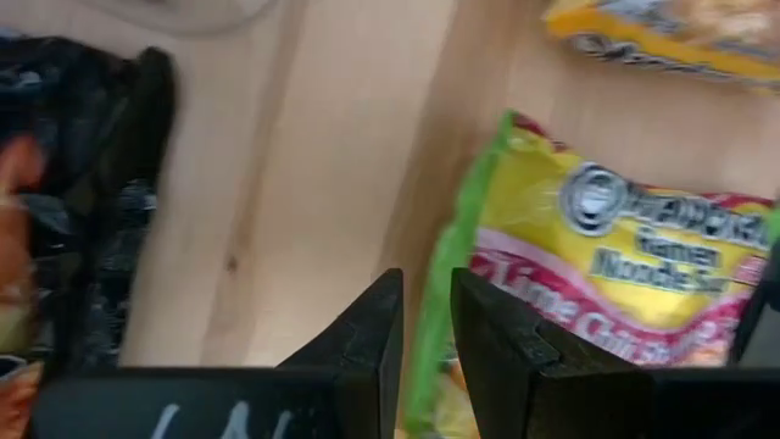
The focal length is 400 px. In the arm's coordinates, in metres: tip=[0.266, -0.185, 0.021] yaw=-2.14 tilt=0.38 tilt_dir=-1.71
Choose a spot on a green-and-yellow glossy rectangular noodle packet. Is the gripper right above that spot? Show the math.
Green-and-yellow glossy rectangular noodle packet: at (609, 268)
Going straight down, the gripper lands at: (396, 266)
Gap right in the image ~ 0.056 m
Gap up in the image ~ 0.004 m
Image right, in the arm's axes = (cos(yaw), sin(yaw)) = (cos(-2.14), sin(-2.14)) = (-0.539, -0.842)
Image up, in the arm's axes = (-sin(yaw), cos(yaw)) = (0.842, -0.539)
Move = gap right * image right + gap up * image up = 0.056 * (-0.539, -0.842) + 0.004 * (0.842, -0.539) = (-0.027, -0.049) m
Goal = tip + move = (0.266, -0.185) + (-0.027, -0.049) = (0.239, -0.234) m
Distance to move = sqrt((-0.027)**2 + (-0.049)**2) = 0.056 m
Lined up (within 0.02 m)? 0.056 >= 0.02, so no
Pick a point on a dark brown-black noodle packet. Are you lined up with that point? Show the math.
Dark brown-black noodle packet: at (73, 220)
Going straight down, the gripper lands at: (396, 266)
Gap right in the image ~ -0.082 m
Gap up in the image ~ 0.024 m
Image right, in the arm's axes = (cos(yaw), sin(yaw)) = (cos(-2.14), sin(-2.14)) = (-0.539, -0.842)
Image up, in the arm's axes = (-sin(yaw), cos(yaw)) = (0.842, -0.539)
Move = gap right * image right + gap up * image up = -0.082 * (-0.539, -0.842) + 0.024 * (0.842, -0.539) = (0.064, 0.056) m
Goal = tip + move = (0.266, -0.185) + (0.064, 0.056) = (0.330, -0.129) m
Distance to move = sqrt(0.064**2 + 0.056**2) = 0.085 m
Lined up (within 0.02 m)? 0.085 >= 0.02, so no
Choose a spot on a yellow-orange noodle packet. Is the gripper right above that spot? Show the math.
Yellow-orange noodle packet: at (670, 35)
Going straight down, the gripper lands at: (396, 266)
Gap right in the image ~ 0.072 m
Gap up in the image ~ 0.071 m
Image right, in the arm's axes = (cos(yaw), sin(yaw)) = (cos(-2.14), sin(-2.14)) = (-0.539, -0.842)
Image up, in the arm's axes = (-sin(yaw), cos(yaw)) = (0.842, -0.539)
Move = gap right * image right + gap up * image up = 0.072 * (-0.539, -0.842) + 0.071 * (0.842, -0.539) = (0.021, -0.099) m
Goal = tip + move = (0.266, -0.185) + (0.021, -0.099) = (0.287, -0.284) m
Distance to move = sqrt(0.021**2 + (-0.099)**2) = 0.101 m
Lined up (within 0.02 m)? 0.101 >= 0.02, so no
